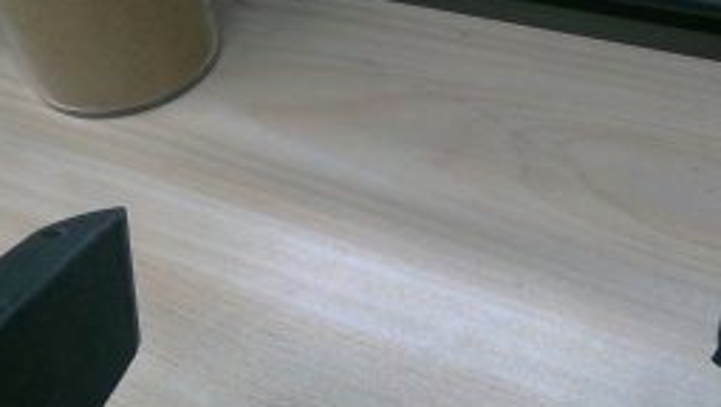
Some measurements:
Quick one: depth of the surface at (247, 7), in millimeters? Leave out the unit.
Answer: 288
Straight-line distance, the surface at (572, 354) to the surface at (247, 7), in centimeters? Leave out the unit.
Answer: 21.1
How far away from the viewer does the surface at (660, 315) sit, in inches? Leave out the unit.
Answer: 6.9
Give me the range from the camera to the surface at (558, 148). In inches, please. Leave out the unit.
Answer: 8.6
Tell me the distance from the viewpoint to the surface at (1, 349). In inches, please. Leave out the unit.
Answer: 2.5
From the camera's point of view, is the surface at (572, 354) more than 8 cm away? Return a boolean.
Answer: True
